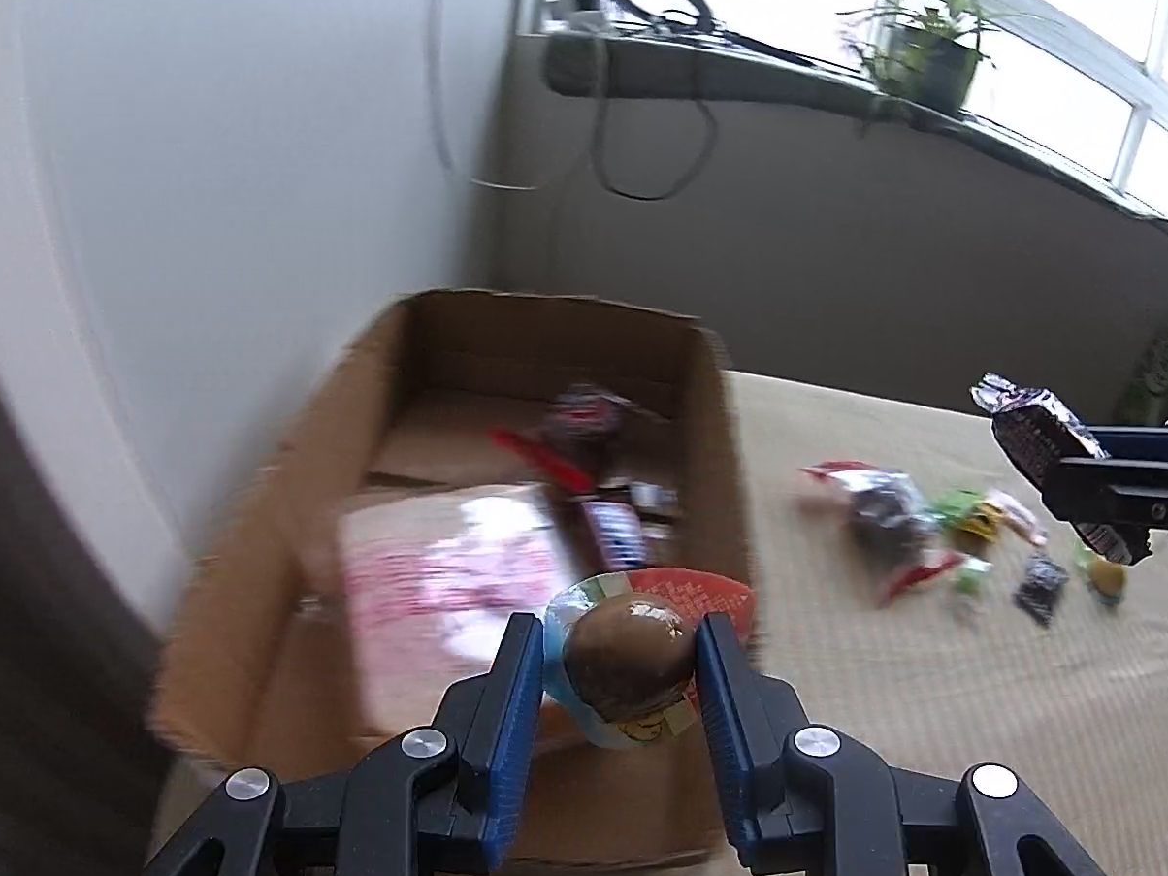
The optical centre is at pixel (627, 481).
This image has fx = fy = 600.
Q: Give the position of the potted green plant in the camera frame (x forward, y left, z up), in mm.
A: 508, -360, 496
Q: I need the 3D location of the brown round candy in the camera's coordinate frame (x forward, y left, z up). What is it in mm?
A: 110, -2, -35
